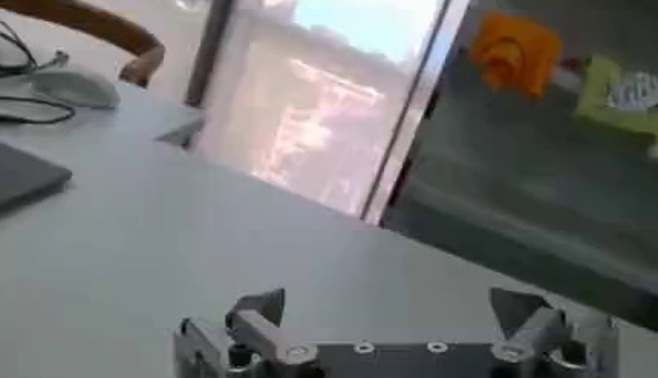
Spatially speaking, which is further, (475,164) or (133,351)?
(475,164)

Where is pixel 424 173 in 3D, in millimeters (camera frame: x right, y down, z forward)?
(246, -39, 1281)

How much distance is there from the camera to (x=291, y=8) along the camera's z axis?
1693 mm

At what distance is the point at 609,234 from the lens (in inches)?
54.87

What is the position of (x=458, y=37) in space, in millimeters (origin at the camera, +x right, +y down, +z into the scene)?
(261, -304, 991)

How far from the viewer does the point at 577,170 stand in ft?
4.876

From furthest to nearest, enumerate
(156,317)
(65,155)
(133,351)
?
(65,155) > (156,317) > (133,351)

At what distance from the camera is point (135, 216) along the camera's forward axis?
44.9cm

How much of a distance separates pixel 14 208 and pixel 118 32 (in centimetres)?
138.5

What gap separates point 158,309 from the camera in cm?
34.4

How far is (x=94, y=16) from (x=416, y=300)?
5.027 ft

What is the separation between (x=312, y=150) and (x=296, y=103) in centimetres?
17.5

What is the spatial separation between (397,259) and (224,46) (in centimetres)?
139.7

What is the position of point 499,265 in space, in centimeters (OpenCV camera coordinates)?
(53.6, 24.0, 155.8)

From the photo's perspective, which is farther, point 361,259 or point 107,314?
point 361,259

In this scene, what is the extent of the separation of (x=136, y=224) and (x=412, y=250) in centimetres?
31.7

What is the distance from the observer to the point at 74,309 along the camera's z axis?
0.316 metres

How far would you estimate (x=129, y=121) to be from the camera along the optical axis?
671 mm

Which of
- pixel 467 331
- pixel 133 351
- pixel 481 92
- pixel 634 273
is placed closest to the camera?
pixel 133 351

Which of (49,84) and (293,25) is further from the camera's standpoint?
(293,25)

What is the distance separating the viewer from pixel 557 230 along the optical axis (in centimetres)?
124.6

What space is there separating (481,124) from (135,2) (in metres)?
1.258

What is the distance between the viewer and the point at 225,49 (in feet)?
5.780
